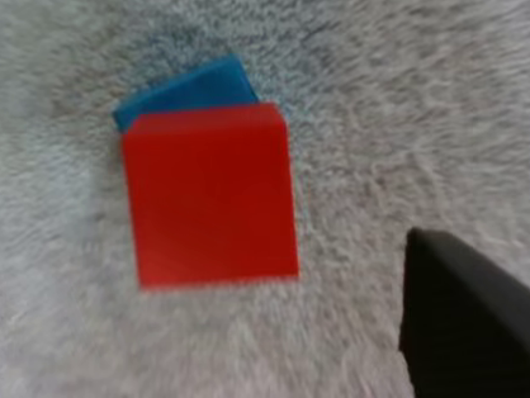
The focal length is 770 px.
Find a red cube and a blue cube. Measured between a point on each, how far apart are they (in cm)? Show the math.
Red cube: at (212, 194), depth ≈ 17.5 cm
Blue cube: at (188, 94), depth ≈ 20.2 cm
Gap in the image plane ≈ 2.4 cm
Depth gap = 20.2 − 17.5 = 2.7 cm
Distance = √(gap in the image plane² + depth gap²) = √(2.4² + 2.7²) = 3.6 cm
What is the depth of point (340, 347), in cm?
24.9
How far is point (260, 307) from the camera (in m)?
0.248
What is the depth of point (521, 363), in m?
0.081
